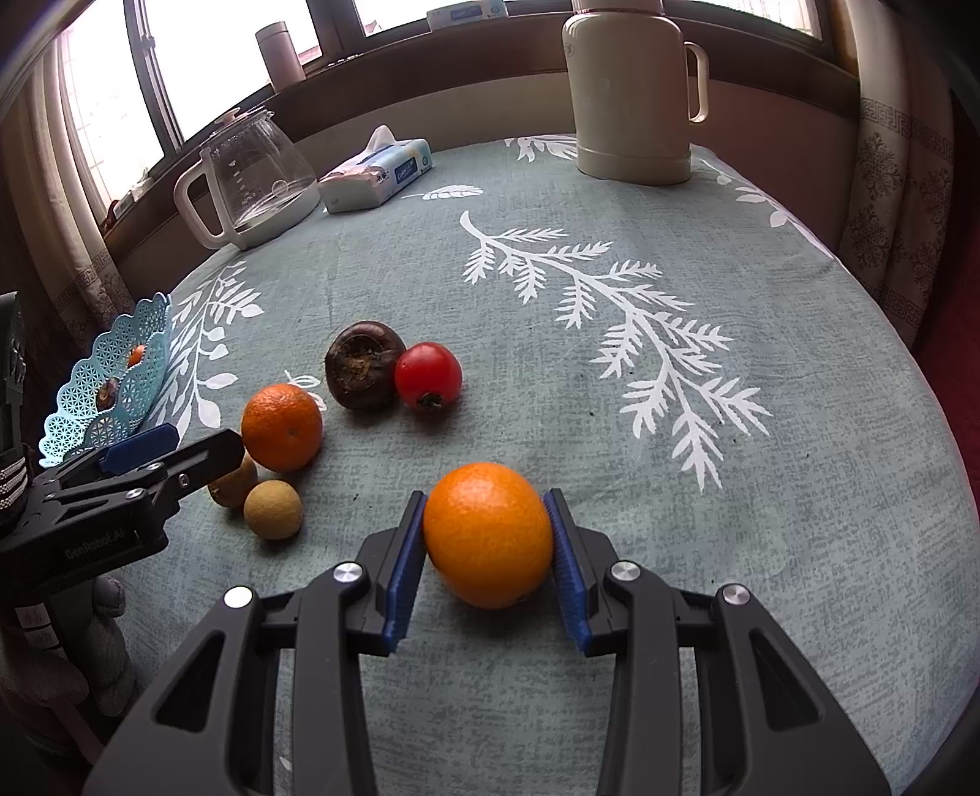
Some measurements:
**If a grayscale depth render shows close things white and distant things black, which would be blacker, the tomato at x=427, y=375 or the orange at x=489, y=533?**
the tomato

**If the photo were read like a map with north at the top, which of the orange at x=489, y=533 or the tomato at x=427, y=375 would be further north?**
the tomato

